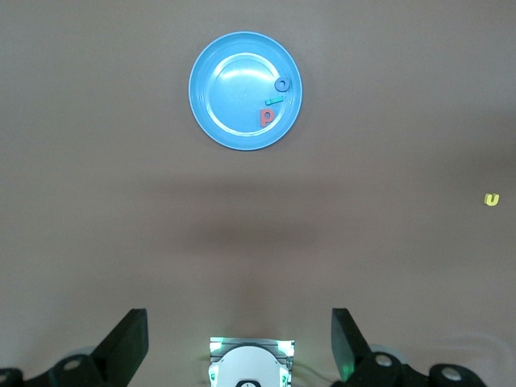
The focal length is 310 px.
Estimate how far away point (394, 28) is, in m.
0.54
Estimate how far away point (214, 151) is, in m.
0.59
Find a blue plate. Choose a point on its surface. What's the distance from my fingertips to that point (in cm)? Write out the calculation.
Where the fingertips would meet: at (240, 315), depth ≈ 16.4 cm
Blue plate: at (244, 88), depth ≈ 55.9 cm
Ahead = object depth - fingertip depth = 55.9 - 16.4 = 39.5 cm
Right of the fingertips ≈ -1.8 cm
Down from the fingertips ≈ -25.7 cm
Straight-line distance = √(ahead² + right² + down²) = √(39.5² + (-1.8)² + (-25.7)²) = 47.2 cm
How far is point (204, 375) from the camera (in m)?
0.74
